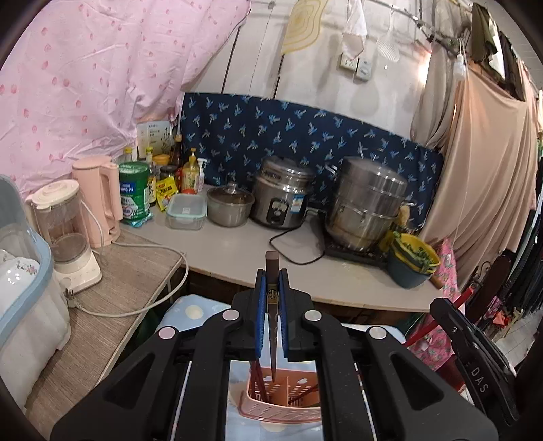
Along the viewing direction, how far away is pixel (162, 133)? 85.7 cm
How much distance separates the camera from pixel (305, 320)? 7.4 cm
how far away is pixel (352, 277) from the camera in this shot 67.8 cm
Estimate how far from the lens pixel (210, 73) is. 91.0 cm
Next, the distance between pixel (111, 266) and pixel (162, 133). 70.9 cm
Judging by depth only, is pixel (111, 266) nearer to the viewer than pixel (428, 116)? Yes
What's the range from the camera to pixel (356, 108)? 93.4 cm
